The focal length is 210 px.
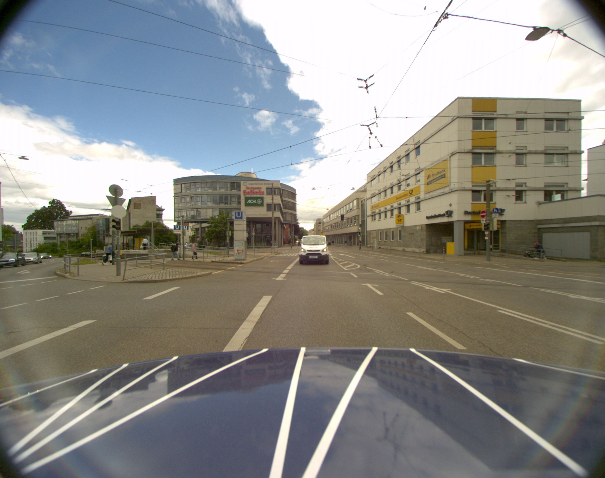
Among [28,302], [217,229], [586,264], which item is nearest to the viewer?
[28,302]

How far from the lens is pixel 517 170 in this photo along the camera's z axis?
66.1ft

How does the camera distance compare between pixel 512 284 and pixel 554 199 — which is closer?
pixel 512 284

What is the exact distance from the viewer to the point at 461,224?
65.7 feet

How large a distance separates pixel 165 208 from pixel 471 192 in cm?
8279

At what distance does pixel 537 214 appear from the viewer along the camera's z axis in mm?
20351

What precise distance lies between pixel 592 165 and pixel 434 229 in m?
29.0

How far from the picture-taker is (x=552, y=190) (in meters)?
20.3

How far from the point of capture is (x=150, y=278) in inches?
365

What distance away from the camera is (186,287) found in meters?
7.82

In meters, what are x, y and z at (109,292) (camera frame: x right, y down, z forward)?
(-6.88, 1.79, 7.53)

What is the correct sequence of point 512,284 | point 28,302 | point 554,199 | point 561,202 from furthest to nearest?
point 554,199, point 561,202, point 512,284, point 28,302

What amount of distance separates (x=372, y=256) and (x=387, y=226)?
51.5ft

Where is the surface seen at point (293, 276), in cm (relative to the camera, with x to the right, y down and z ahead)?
(-47, 162, 966)

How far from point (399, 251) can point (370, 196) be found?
17.1 meters

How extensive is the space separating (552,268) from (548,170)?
13.6 m

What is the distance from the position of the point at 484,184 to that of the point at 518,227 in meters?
5.34

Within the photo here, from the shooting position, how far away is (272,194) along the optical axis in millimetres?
42463

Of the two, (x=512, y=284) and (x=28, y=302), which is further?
(x=512, y=284)

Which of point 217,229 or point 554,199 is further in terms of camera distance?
point 217,229

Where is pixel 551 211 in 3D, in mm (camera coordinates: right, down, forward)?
(22714, -2768, 19443)

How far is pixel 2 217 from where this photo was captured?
29719 mm

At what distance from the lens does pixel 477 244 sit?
944 inches
